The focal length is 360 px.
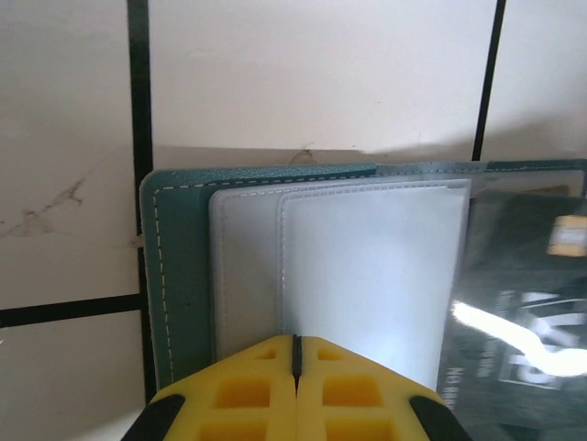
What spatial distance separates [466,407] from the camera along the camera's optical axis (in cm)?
11.6

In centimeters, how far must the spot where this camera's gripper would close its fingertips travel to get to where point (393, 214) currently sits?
4.4

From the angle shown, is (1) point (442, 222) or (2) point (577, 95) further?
(2) point (577, 95)

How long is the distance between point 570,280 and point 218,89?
0.107 meters

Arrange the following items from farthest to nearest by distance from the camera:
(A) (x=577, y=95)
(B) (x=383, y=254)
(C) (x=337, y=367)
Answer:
(A) (x=577, y=95) > (B) (x=383, y=254) > (C) (x=337, y=367)

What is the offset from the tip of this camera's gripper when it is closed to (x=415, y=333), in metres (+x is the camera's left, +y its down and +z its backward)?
(-0.036, -0.001, -0.014)

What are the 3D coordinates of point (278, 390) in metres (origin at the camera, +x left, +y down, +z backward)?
(0.002, 0.030, -0.066)

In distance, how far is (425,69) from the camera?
0.100 meters

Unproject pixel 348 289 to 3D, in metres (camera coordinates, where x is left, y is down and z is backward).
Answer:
(-0.015, 0.018, -0.095)

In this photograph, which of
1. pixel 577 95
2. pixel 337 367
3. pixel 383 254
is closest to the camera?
pixel 337 367

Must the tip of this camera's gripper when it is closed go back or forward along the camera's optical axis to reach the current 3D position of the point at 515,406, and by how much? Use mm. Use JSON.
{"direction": "forward", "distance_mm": 20}

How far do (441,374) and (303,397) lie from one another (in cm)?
7.1

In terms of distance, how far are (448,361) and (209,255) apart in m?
0.083

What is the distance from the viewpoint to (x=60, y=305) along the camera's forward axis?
7.6 centimetres

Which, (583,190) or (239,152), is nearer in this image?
(239,152)

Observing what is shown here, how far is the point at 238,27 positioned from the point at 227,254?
0.049 meters

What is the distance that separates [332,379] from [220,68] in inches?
2.69

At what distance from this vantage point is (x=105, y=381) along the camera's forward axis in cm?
8.4

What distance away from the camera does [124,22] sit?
0.227 feet

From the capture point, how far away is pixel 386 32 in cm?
9.3

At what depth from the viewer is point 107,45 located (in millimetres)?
69

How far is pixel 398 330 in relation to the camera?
105 millimetres

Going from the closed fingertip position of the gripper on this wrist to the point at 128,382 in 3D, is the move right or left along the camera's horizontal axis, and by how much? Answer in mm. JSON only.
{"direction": "left", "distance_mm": 40}

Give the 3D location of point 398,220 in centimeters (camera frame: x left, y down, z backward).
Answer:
(-2.8, 0.0, -9.6)

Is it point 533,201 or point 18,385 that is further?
point 533,201

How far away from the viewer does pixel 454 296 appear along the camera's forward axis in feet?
0.354

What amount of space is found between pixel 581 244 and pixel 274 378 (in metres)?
0.090
